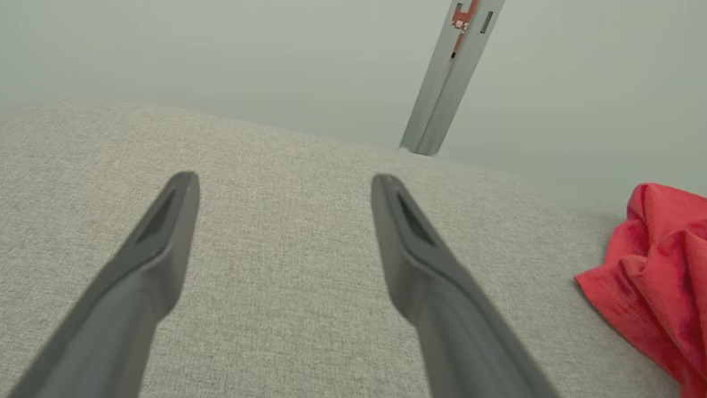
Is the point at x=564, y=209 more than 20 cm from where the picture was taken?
Yes
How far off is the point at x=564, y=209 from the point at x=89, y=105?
49.4 cm
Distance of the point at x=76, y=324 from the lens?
6.1 cm
